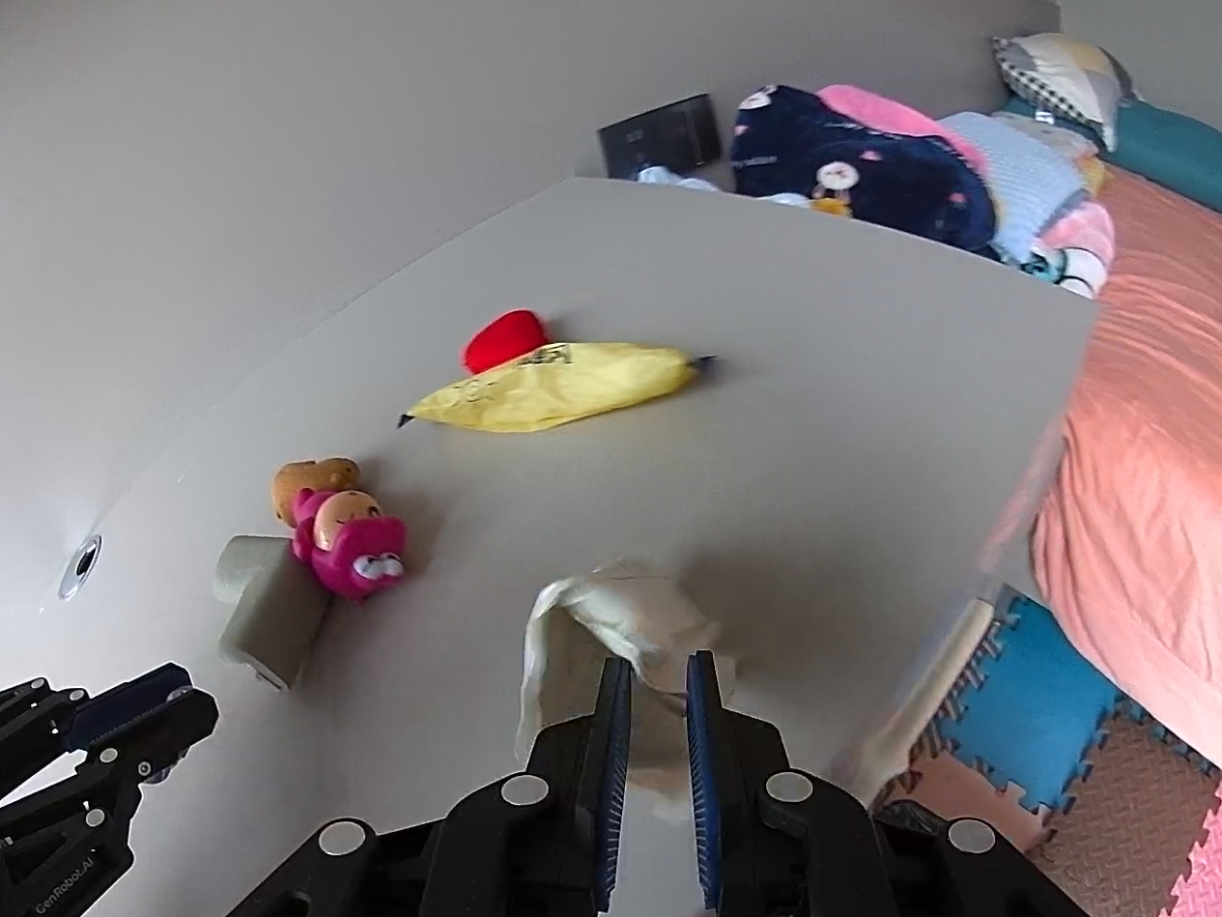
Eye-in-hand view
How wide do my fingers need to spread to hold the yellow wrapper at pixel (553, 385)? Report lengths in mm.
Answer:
36 millimeters
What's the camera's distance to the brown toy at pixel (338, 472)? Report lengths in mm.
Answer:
247 millimeters
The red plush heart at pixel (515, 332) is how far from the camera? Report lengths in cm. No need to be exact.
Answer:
28 centimeters
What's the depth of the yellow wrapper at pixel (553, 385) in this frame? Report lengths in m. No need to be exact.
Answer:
0.25 meters
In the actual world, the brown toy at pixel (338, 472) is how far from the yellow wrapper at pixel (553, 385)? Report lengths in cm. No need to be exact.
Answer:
11 centimeters
